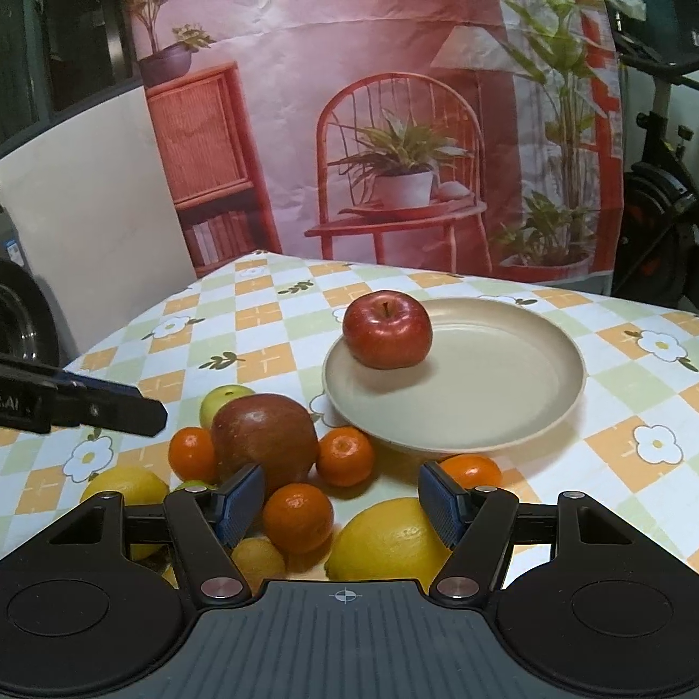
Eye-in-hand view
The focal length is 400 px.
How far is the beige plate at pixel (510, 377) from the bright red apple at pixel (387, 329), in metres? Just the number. 0.103
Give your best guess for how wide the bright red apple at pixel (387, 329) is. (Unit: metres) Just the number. 0.069
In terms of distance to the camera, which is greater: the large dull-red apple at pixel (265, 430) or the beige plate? beige plate
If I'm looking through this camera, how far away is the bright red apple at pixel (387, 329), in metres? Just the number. 0.294
